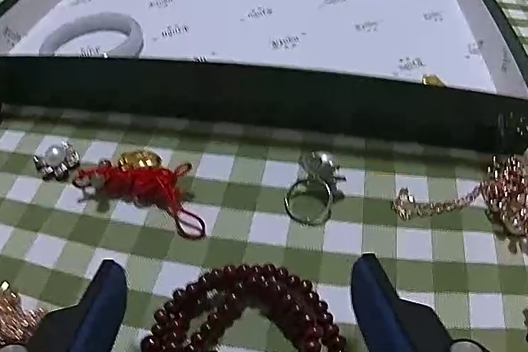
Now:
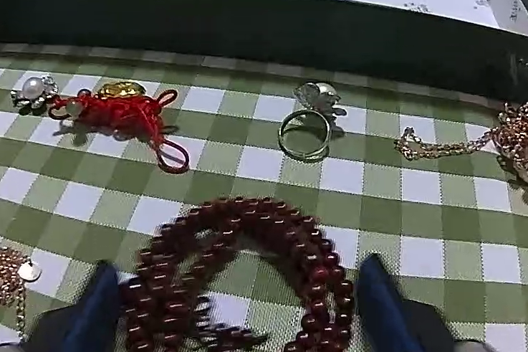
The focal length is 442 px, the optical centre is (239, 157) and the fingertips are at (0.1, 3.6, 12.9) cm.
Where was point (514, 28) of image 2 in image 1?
[503, 83]
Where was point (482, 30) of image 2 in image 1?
[471, 94]
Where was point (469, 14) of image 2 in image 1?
[461, 68]
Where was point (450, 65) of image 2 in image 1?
[442, 124]
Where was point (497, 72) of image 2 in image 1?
[486, 128]
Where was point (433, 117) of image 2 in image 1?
[426, 175]
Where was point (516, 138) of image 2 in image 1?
[503, 192]
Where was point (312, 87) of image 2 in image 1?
[315, 158]
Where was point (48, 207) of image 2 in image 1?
[78, 272]
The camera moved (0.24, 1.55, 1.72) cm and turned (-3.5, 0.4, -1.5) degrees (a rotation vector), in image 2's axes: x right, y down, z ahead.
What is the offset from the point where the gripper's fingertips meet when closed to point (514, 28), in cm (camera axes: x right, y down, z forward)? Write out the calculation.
In image 1: (503, 83)
Lens distortion: too large to triangulate
Depth by eye: about 19.6 cm
Right of the camera: about 14.7 cm
Down from the camera: about -6.9 cm
From the fingertips = (right, down, depth) - fingertips = (14.7, -6.9, 19.6) - (0.1, 3.6, 12.9) = (14.6, -10.5, 6.7) cm
If I closed now, would that point be between the fingertips? no
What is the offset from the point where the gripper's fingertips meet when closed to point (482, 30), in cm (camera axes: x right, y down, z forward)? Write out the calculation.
In image 1: (471, 94)
Lens distortion: too large to triangulate
Depth by eye: about 15.3 cm
Right of the camera: about 9.8 cm
Down from the camera: about -5.1 cm
From the fingertips = (right, down, depth) - fingertips = (9.8, -5.1, 15.3) - (0.1, 3.6, 12.9) = (9.7, -8.7, 2.4) cm
If I closed now, would that point be between the fingertips? no
